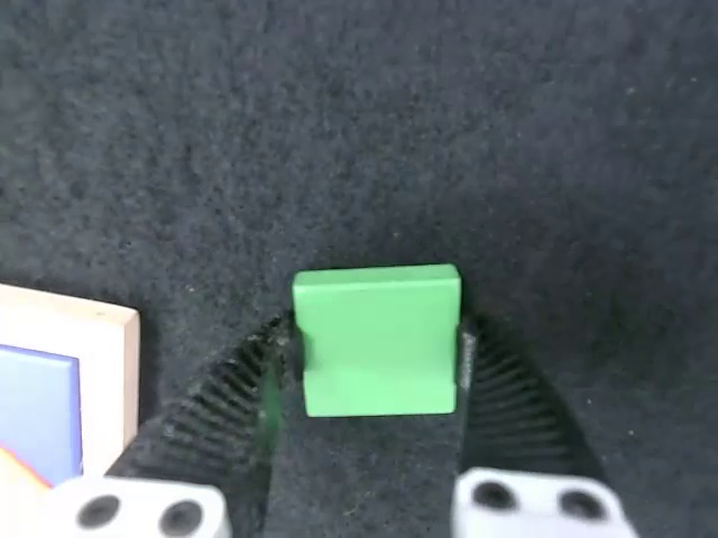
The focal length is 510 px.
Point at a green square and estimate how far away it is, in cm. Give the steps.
Location: (377, 327)
Opposite edges: (305, 343), (456, 338)
Apparent size = sqrt((456 - 305)^2 + (343 - 338)^2) = 151 px
Physical size ≈ 3.4 cm
Depth = focal length * physical size / apparent size = 510 * 3.4 / 151 = 11.5 cm
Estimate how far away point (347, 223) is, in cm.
11.2
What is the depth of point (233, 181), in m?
0.11
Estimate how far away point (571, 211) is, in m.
0.11
